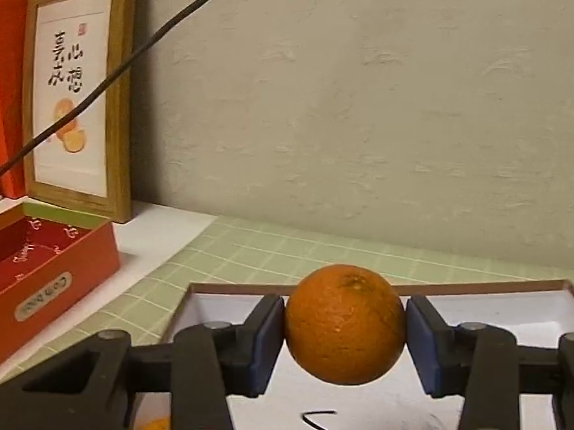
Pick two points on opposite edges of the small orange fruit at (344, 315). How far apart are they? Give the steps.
Real size ~ 3.8 cm
Edge pixels: (344, 265), (344, 384)
Apparent size = 384 - 265 = 119 px
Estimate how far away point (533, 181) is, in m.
0.502
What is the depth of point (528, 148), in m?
0.493
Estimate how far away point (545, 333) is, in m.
0.392
